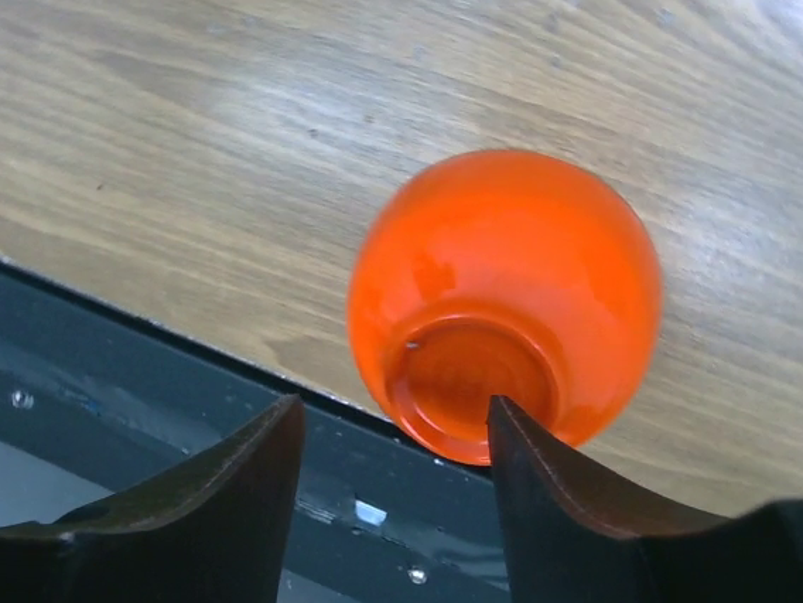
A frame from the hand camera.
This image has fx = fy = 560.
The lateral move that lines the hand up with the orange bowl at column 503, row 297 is 2.9 centimeters right.
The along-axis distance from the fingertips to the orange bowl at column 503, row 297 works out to 2.1 centimeters.
